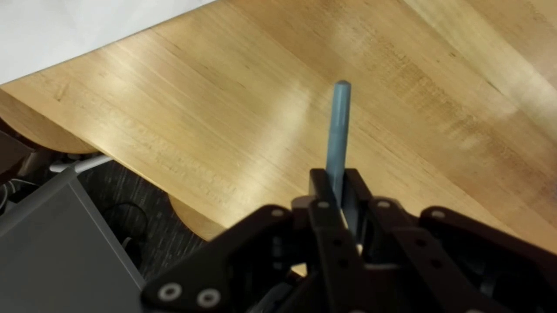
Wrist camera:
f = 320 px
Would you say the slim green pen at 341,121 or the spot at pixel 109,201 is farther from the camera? spot at pixel 109,201
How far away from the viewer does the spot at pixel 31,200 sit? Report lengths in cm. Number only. 101.4
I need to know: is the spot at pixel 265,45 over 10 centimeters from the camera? Yes.
